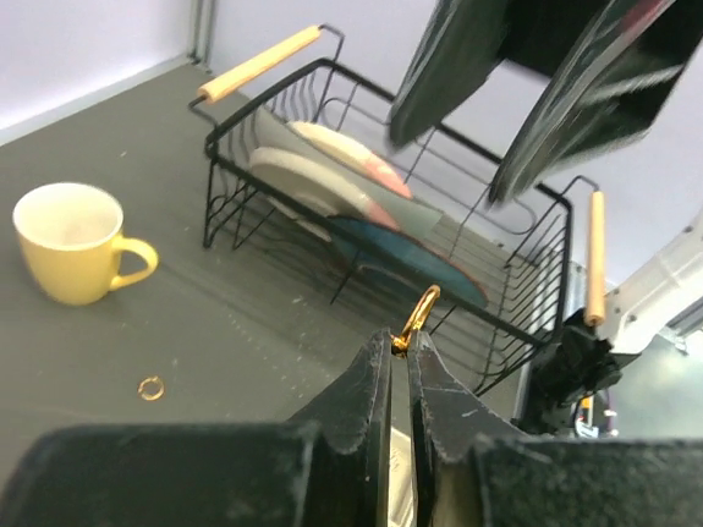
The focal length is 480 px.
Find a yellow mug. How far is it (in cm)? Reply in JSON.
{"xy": [69, 223], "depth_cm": 46.1}
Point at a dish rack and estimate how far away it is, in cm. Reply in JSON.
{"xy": [511, 250], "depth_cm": 85.7}
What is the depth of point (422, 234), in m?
0.532
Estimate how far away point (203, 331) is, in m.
0.518
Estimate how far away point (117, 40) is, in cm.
68.5
